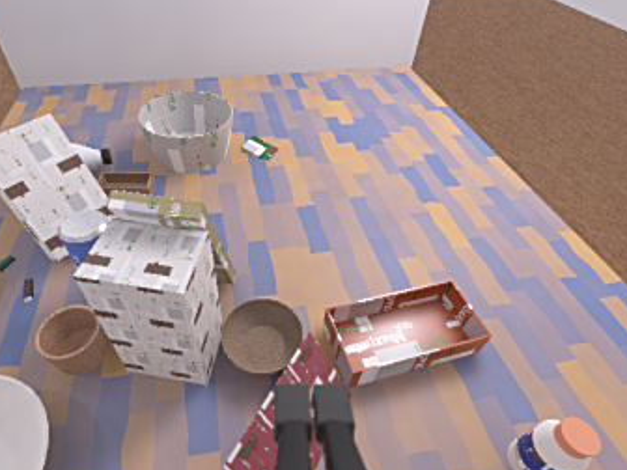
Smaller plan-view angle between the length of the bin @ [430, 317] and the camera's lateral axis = 19 degrees
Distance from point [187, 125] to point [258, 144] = 15.8 cm
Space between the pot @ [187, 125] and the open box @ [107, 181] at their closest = 3.5 cm
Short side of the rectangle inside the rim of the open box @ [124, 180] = 3.9 cm
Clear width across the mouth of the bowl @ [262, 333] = 9.4 cm
